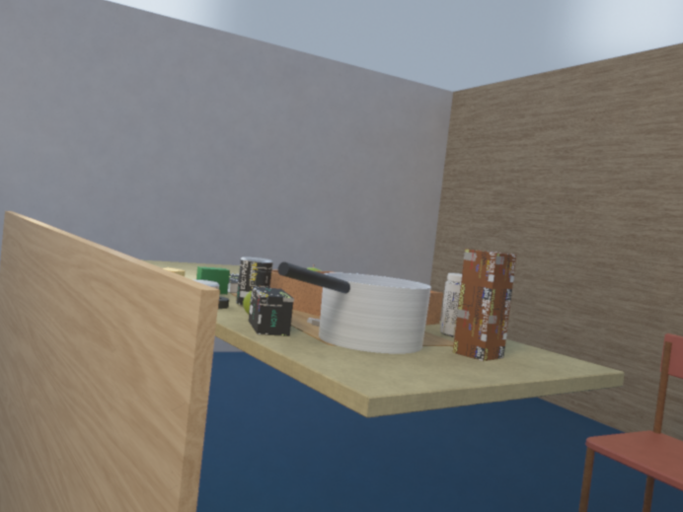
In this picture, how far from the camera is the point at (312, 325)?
48.6 in.
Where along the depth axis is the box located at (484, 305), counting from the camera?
42.3 in.
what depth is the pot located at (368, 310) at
40.6 in.
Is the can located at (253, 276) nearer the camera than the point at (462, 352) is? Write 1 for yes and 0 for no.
0
